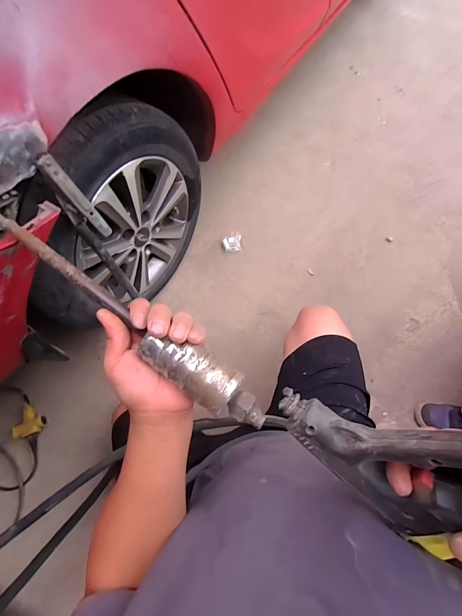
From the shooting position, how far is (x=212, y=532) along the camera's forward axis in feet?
0.946

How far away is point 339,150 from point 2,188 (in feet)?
4.052

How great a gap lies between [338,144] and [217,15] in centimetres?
62.8

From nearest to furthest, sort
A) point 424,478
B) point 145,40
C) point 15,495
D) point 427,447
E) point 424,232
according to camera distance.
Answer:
point 427,447 → point 424,478 → point 145,40 → point 15,495 → point 424,232

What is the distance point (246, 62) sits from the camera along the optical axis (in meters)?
1.015

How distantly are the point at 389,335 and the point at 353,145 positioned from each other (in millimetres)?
862

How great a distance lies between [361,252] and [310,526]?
97.3 cm

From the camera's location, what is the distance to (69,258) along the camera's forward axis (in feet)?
1.931

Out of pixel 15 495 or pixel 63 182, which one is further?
pixel 15 495

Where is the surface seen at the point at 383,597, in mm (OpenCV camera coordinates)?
(109, 208, 204)

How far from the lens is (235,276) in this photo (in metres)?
1.035

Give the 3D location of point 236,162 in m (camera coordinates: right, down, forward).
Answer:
(0.022, -0.597, 1.167)

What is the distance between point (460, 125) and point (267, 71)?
36.37 inches

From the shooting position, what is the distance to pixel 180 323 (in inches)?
10.83

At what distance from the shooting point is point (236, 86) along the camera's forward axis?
1049 millimetres

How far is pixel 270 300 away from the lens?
975 millimetres

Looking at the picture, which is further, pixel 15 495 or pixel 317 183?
pixel 317 183

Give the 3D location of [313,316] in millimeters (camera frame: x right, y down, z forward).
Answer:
(209, 22, 721)

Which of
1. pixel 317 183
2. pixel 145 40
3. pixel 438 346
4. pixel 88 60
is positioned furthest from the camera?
pixel 317 183

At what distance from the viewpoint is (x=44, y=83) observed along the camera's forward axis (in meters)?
0.360

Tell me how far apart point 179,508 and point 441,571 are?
9.70 inches

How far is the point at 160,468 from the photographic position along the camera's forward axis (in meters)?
0.294

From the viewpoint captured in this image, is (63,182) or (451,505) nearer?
(451,505)
